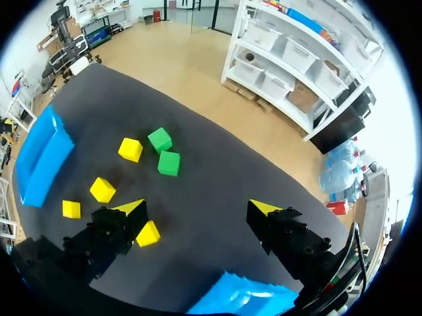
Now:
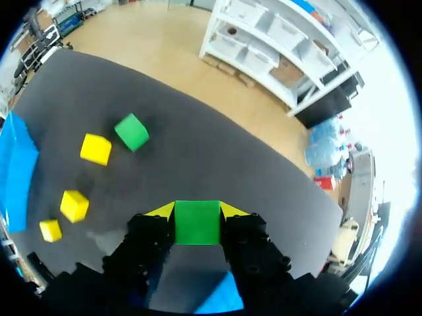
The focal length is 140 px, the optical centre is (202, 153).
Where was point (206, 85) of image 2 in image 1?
[226, 110]
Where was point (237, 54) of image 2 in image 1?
[255, 80]
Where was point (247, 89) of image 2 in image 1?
[265, 115]
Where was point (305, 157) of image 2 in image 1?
[320, 182]
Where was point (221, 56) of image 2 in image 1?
[240, 81]
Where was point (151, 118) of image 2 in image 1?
[176, 133]
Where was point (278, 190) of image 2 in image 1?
[277, 199]
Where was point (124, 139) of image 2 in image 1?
[155, 146]
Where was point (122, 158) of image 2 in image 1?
[151, 161]
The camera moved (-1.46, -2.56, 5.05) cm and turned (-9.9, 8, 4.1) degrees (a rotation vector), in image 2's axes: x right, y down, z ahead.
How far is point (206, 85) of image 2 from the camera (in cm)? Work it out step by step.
Match in image 1: (226, 110)
Lens distortion: too large to triangulate
Depth by eye ~ 107.8 cm
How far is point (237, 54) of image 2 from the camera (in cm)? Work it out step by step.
Match in image 1: (255, 80)
Lens distortion: too large to triangulate
Depth by eye ~ 96.0 cm
